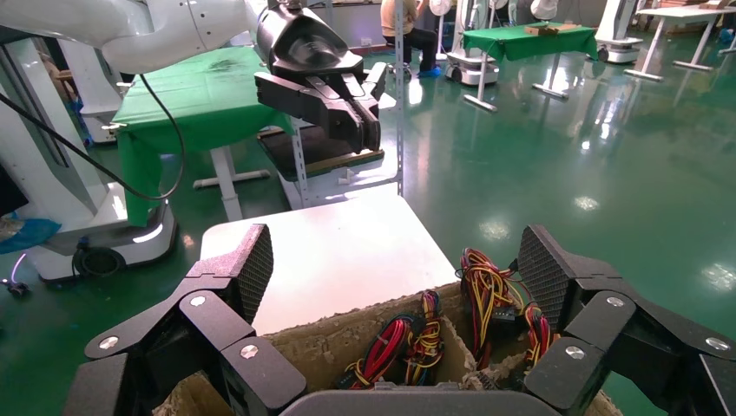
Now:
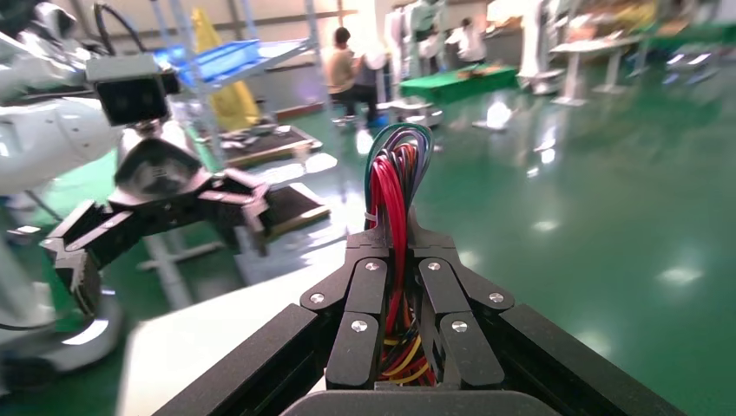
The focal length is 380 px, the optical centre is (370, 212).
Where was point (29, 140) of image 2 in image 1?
[160, 22]
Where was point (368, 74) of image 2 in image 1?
[429, 20]
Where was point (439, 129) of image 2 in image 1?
[494, 88]
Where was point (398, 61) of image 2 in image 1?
[465, 8]
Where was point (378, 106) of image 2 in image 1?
[436, 55]
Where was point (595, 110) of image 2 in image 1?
[670, 87]
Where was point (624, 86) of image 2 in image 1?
[709, 63]
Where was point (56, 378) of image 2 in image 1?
[121, 268]
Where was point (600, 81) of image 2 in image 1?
[683, 54]
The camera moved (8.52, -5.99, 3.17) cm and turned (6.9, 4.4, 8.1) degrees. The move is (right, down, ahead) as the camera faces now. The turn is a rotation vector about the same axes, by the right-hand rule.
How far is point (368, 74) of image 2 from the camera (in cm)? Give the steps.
In image 1: (429, 20)
Lens distortion: small
With the camera's turn undone = (429, 20) rotated by (-6.9, -4.4, -8.1) degrees = (374, 71)
Shift in x = 374 - 368 = 6 px, too small to triangulate
Depth: about 488.9 cm
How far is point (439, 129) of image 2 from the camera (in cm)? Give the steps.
In image 1: (494, 88)
Lens distortion: small
With the camera's turn undone = (494, 88) rotated by (-6.9, -4.4, -8.1) degrees = (445, 126)
Shift in x = 445 - 439 = 6 px, too small to triangulate
Depth: about 455.7 cm
